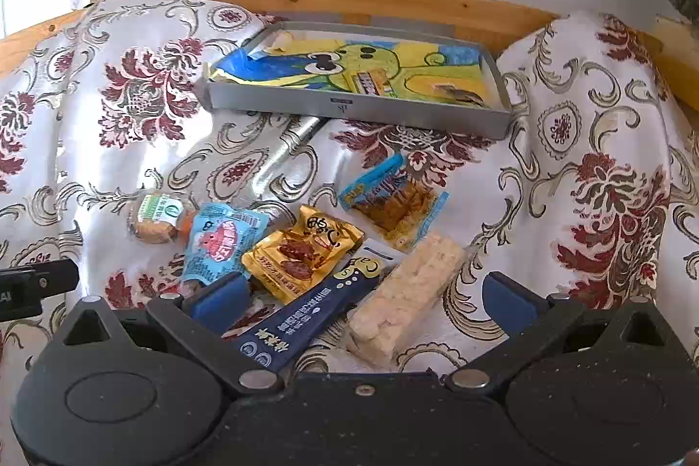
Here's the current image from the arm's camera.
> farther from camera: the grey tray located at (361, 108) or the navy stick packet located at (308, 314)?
The farther one is the grey tray.
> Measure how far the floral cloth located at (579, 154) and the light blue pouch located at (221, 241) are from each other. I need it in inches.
About 13.2 inches, straight-line.
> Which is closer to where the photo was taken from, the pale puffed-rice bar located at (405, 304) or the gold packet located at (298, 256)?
Closer: the pale puffed-rice bar
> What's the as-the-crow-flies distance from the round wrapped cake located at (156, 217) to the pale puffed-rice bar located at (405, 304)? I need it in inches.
It's about 9.3 inches.
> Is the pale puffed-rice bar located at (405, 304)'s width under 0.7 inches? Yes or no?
No
